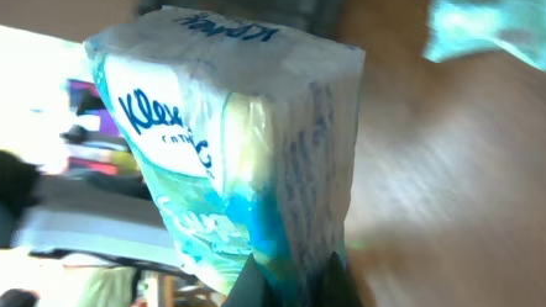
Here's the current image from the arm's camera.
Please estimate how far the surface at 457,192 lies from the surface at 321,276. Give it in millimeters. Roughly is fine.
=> 315 mm.
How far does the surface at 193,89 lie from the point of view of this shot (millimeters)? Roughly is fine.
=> 70 mm.
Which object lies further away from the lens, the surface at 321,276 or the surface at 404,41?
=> The surface at 404,41.
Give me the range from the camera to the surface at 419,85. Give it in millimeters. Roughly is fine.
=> 415 mm.
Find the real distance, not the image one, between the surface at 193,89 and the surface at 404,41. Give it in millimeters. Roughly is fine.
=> 425 mm.
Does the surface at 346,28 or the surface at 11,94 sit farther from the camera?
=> The surface at 11,94.
